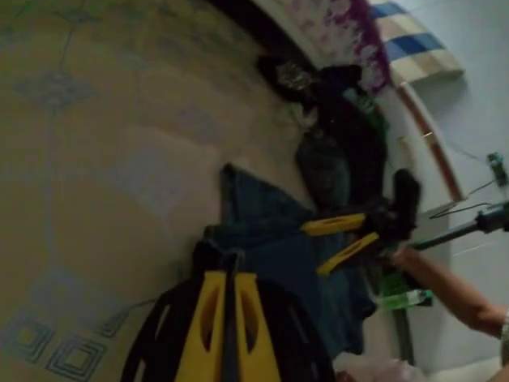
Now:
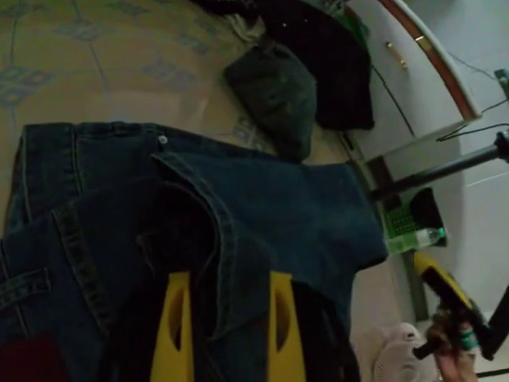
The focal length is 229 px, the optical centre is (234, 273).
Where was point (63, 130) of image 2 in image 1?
[247, 180]
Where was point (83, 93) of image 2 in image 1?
[240, 156]
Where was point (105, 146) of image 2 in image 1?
[264, 198]
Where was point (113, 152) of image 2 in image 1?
[267, 202]
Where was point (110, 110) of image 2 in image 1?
[254, 174]
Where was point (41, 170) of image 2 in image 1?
[242, 199]
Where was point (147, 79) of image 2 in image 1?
[264, 157]
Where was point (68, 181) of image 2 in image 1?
[253, 211]
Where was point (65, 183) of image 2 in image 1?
[252, 212]
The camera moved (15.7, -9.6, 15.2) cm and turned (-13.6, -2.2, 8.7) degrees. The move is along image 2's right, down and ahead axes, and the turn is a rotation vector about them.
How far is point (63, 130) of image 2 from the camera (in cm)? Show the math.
Same point in image 1: (247, 180)
Lens distortion: too large to triangulate
Depth by eye ~ 14.5 cm
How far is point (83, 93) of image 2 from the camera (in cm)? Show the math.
Same point in image 1: (240, 156)
Lens distortion: too large to triangulate
Depth by eye ~ 17.6 cm
